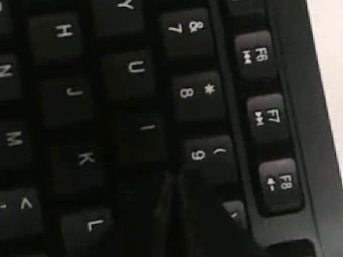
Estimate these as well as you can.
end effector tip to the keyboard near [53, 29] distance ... 67 mm
